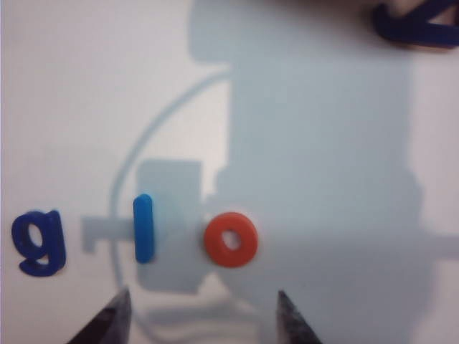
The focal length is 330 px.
Operator: How far ahead of the fingertips, along the approach axis, is the light blue bar at (143, 228) (centimetres)? Number only.
Robot: 5.3
Operator: How much do the fingers need to go left or right to get in line with the light blue bar at (143, 228) (centimetres)?
Robot: left 3.4
